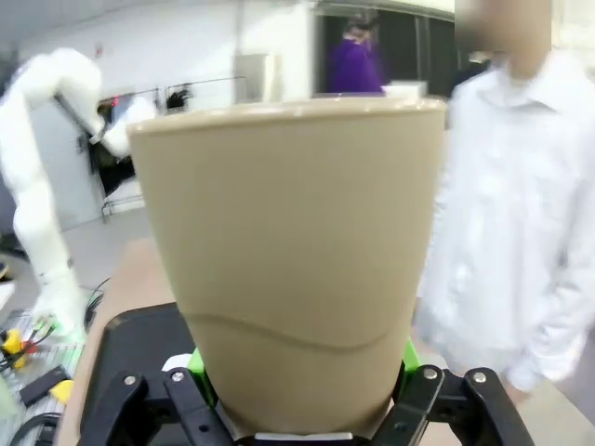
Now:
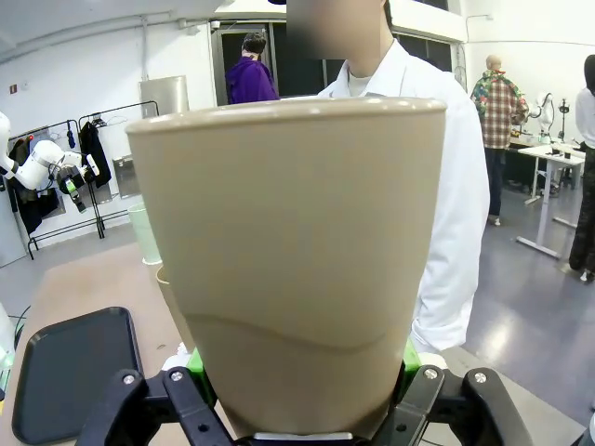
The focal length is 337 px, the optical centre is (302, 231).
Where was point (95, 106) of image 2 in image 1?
[183, 77]
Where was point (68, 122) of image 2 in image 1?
[156, 90]
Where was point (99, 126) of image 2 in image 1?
[185, 97]
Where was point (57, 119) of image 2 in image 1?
[143, 86]
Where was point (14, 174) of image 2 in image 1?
[100, 139]
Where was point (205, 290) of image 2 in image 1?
on the gripper
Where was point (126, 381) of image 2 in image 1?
on the gripper
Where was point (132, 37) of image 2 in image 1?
[225, 11]
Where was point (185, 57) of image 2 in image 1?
[279, 35]
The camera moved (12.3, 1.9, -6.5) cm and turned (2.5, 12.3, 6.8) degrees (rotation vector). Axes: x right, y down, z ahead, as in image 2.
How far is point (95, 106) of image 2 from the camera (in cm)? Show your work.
Match in image 1: (183, 77)
Lens distortion: too large to triangulate
Depth: about 323.7 cm
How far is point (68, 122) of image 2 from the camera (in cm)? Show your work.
Match in image 1: (156, 90)
Lens distortion: too large to triangulate
Depth: about 308.5 cm
